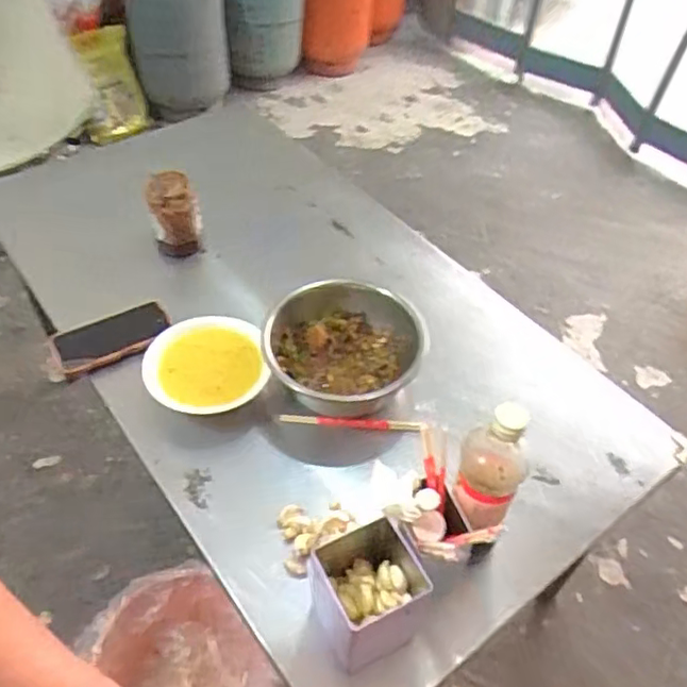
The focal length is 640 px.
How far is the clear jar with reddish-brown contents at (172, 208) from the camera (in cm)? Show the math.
Edge pixels: (163, 171), (186, 257)
Actual size ≈ 15.2 cm
Apparent size = √((186 - 163)² + (257 - 171)²) = 89 px
Depth = focal length · actual size / apparent size = 640 · 15.2 / 89 = 109.3 cm
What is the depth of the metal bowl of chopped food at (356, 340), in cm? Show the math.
Edge pixels: (262, 346), (429, 346)
Actual size ≈ 23.2 cm
Apparent size = 429 - 262 = 167 px
Depth = focal length · actual size / apparent size = 640 · 23.2 / 167 = 88.9 cm
